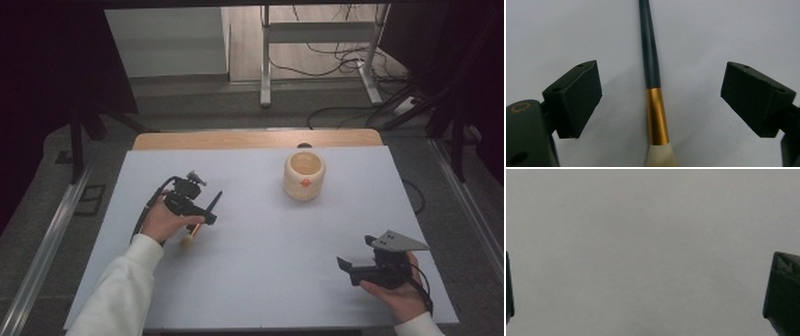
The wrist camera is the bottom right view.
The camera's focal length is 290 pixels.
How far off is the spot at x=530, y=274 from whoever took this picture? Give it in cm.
Roughly 16.0 cm.
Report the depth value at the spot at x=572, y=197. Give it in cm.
Roughly 19.9 cm.
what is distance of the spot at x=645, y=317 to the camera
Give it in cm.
Roughly 15.0 cm.
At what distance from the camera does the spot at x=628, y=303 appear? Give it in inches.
Roughly 6.1 in.
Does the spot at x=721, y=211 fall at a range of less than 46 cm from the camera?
Yes.
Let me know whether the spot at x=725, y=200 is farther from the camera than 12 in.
No.
